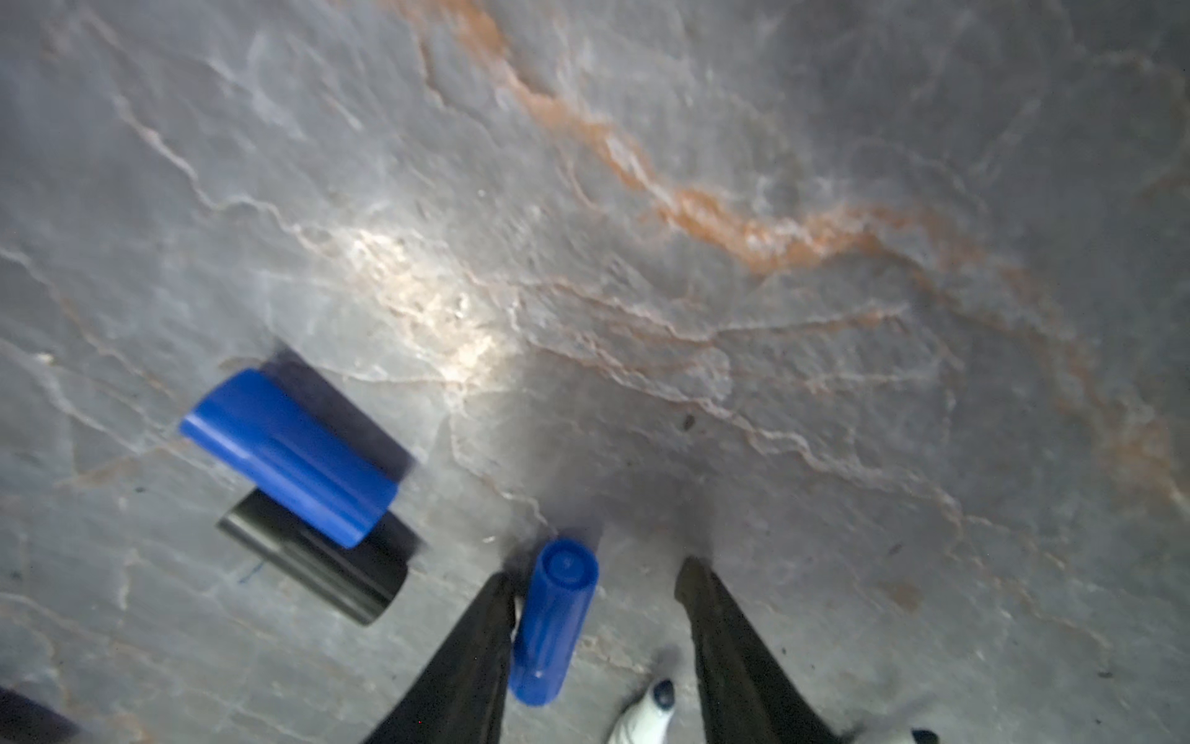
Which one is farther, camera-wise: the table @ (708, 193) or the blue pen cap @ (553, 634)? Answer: the blue pen cap
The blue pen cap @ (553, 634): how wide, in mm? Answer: around 14 millimeters
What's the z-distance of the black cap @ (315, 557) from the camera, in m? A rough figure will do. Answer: around 0.08 meters
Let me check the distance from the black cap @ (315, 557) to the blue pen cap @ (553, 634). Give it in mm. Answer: around 48 millimeters
